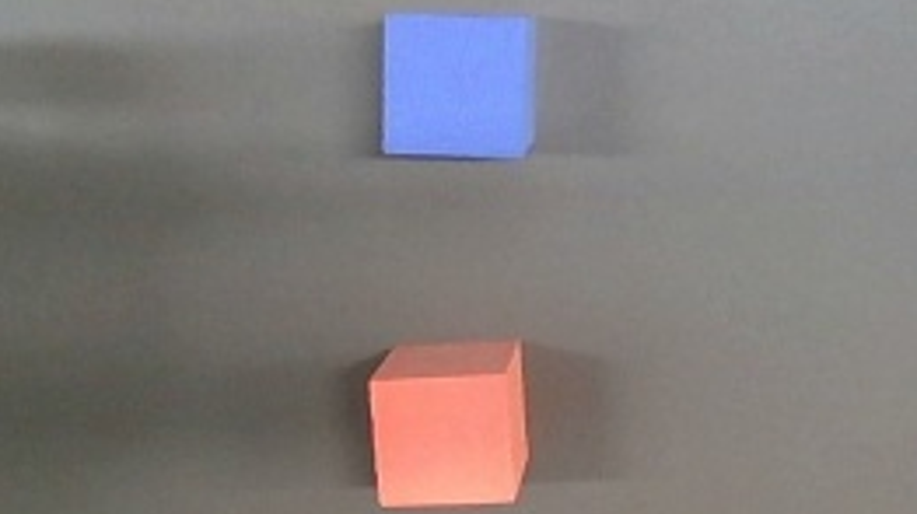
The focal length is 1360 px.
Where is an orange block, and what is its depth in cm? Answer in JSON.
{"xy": [442, 400], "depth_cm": 60.9}
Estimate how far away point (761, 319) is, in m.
0.66
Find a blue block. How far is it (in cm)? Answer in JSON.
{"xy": [456, 71], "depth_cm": 57.8}
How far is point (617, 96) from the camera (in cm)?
64.1
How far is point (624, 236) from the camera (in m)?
0.65
